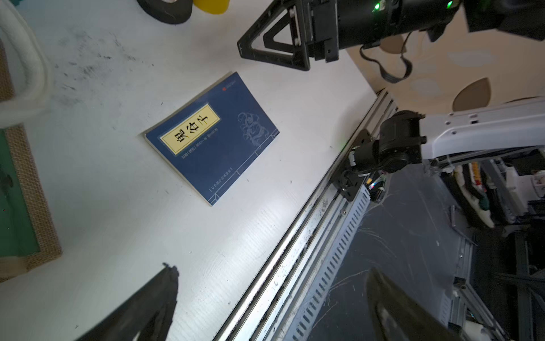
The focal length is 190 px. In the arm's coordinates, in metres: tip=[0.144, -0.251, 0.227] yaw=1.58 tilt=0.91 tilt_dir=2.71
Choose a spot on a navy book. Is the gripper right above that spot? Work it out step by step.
Navy book: pixel (211, 140)
Where the gripper would land: (201, 252)
Error right in the image: about -0.005 m (measured parallel to the ground, though from here the point appears right of the landing spot)
Error up in the image: about 0.158 m
Image right, in the arm's axes = (cos(yaw), sin(yaw)) = (cos(1.58), sin(1.58)) = (-0.009, 1.000)
Image up, in the arm's axes = (-sin(yaw), cos(yaw)) = (-1.000, -0.009)
Move = error right * image right + error up * image up = -0.005 * (-0.009, 1.000) + 0.158 * (-1.000, -0.009) = (-0.158, -0.006) m
Target = tip + move = (0.144, -0.251) + (-0.158, -0.006) = (-0.014, -0.257) m
Length of the move = sqrt((-0.158)^2 + (-0.006)^2) = 0.158 m
Lined up (within 0.02 m)? 0.158 >= 0.02, so no
